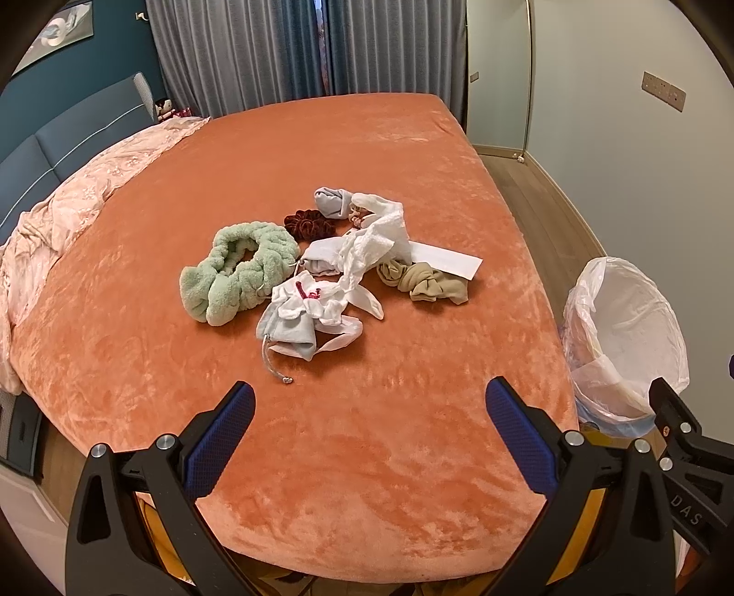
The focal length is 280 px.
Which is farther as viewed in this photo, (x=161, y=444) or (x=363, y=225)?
(x=363, y=225)

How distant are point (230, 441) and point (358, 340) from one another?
0.785 feet

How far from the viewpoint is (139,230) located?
0.56 meters

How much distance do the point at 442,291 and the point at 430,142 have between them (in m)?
0.58

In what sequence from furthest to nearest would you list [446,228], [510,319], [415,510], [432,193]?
1. [432,193]
2. [446,228]
3. [510,319]
4. [415,510]

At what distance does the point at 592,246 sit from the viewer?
107.3 centimetres

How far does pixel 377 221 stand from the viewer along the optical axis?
316 millimetres

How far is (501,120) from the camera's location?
1.65 m

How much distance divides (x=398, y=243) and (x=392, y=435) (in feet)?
0.73

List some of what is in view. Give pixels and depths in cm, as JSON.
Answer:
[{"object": "crumpled white tissue", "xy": [372, 243], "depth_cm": 31.5}, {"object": "flat white paper slip", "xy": [447, 259], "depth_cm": 35.7}, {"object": "green headband", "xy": [239, 271], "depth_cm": 33.3}, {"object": "bed", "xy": [321, 151], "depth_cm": 70.2}]

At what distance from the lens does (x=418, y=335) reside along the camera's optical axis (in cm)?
32.1

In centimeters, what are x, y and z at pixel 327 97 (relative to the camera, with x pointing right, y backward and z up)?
(-21.8, -125.4, 109.7)

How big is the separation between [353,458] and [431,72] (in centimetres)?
214.6

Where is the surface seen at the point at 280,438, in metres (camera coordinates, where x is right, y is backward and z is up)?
(-0.088, -0.250, -0.142)

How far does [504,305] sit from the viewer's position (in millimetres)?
338

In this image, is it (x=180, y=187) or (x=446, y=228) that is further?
(x=180, y=187)

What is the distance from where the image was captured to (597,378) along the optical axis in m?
0.24

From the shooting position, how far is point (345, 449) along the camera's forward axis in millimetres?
242
